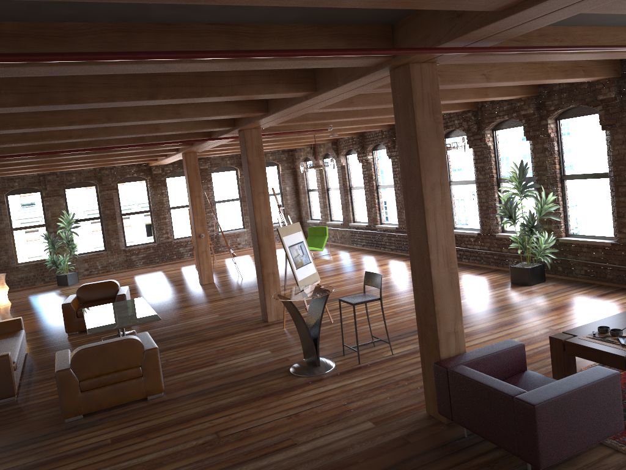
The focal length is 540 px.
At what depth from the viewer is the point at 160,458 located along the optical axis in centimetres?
467

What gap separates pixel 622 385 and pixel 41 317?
34.5ft

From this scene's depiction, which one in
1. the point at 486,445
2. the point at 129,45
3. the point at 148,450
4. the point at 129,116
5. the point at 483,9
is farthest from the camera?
the point at 129,116

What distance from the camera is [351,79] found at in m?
5.05

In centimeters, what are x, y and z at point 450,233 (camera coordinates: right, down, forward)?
(118, 20, 465)

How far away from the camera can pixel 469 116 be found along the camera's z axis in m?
10.4

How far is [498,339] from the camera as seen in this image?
6.59 metres

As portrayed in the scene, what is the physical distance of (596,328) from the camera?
196 inches

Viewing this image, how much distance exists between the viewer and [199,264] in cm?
1259

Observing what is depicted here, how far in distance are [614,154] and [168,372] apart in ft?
23.1

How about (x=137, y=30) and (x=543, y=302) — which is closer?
(x=137, y=30)

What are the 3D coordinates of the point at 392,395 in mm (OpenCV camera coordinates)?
(786, 1842, 5377)

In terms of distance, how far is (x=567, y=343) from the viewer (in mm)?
4771

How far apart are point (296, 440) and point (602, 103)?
651cm

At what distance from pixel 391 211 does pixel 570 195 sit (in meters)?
5.45

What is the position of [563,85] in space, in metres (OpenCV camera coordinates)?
(4.00, -1.99, 8.64)

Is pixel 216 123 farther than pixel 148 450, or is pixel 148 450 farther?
pixel 216 123

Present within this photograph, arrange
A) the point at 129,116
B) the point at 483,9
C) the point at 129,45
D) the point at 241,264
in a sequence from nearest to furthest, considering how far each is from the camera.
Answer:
the point at 483,9
the point at 129,45
the point at 129,116
the point at 241,264

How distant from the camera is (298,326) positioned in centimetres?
639

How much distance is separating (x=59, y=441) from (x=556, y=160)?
324 inches

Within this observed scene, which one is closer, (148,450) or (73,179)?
(148,450)

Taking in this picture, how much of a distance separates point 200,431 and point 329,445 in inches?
52.0

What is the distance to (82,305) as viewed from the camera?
9.81 metres
